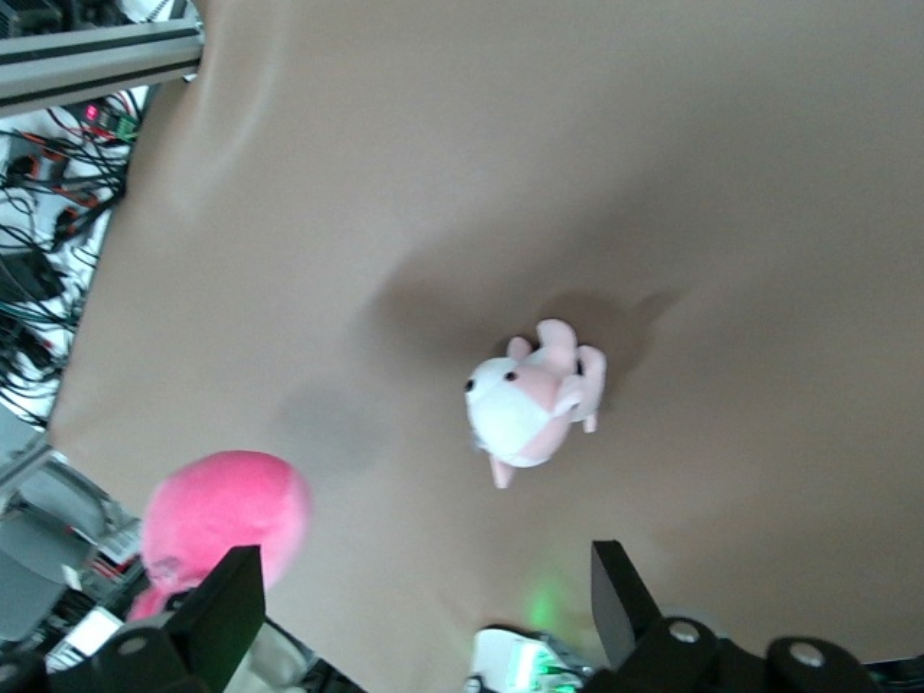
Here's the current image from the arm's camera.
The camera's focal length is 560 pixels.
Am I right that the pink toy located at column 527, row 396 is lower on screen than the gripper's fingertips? no
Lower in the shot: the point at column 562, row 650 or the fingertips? the point at column 562, row 650
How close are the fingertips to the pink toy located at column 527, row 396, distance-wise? around 387 millimeters
